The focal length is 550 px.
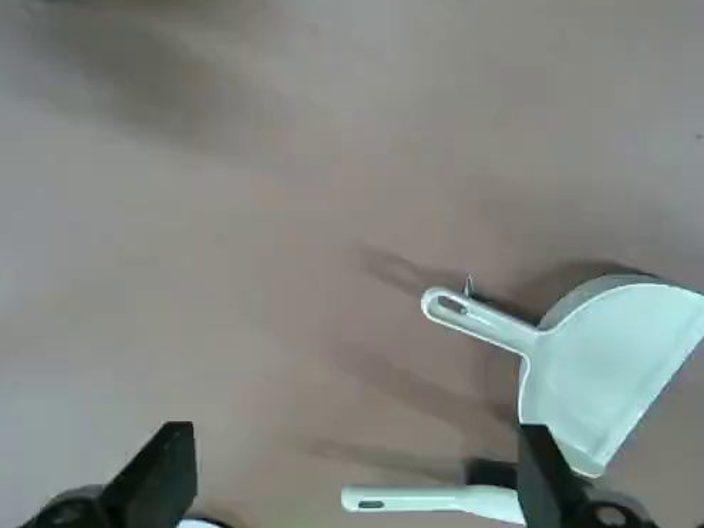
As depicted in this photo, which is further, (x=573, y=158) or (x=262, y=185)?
(x=262, y=185)

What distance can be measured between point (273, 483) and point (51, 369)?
0.969 feet

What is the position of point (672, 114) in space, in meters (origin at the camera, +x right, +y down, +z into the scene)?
(0.299, -0.140, 0.491)

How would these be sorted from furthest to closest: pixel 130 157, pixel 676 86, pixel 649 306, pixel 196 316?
pixel 196 316, pixel 130 157, pixel 649 306, pixel 676 86

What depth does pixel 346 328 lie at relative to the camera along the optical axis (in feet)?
1.983

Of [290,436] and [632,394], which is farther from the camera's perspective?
[290,436]

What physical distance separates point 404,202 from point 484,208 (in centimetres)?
8.0

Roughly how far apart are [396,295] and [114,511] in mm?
484

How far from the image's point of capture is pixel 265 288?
1.984 feet

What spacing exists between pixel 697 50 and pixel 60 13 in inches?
23.85

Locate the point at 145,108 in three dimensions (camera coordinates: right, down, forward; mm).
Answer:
(-207, -157, 567)

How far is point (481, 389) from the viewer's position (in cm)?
60.3

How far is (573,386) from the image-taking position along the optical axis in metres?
0.571

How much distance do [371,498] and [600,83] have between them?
0.456 metres

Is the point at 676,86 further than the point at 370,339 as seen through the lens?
No

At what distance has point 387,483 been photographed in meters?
0.654

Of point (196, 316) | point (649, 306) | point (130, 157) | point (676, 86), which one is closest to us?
point (676, 86)

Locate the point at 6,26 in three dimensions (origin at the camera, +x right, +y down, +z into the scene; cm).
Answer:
(-34.3, -23.7, 56.4)

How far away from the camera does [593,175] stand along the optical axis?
0.519 metres

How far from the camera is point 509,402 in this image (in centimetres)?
60.3

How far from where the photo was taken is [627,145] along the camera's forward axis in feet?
1.658

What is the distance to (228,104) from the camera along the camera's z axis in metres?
0.553

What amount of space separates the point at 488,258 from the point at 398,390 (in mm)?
180
